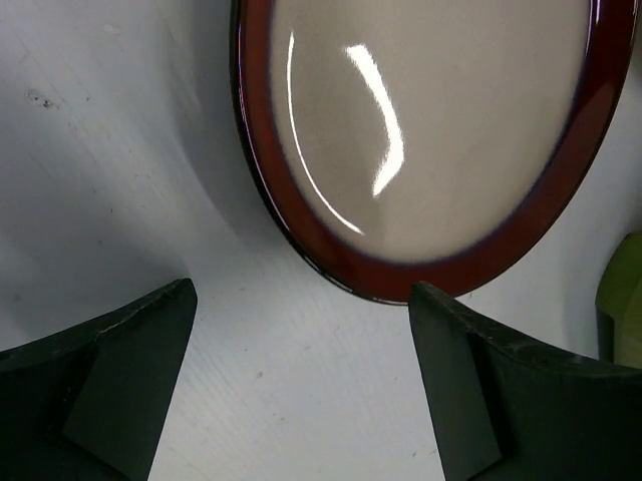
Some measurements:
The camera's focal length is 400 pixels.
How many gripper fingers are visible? Two gripper fingers are visible.
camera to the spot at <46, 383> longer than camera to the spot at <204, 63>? no
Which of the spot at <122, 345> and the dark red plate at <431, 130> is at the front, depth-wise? the spot at <122, 345>
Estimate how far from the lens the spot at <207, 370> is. roughly 6.7 inches
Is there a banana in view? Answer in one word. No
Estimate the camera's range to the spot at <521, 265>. roughly 9.8 inches
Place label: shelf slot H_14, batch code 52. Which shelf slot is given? Slot H_14
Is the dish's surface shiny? Yes, the dish's surface is shiny and reflects light.
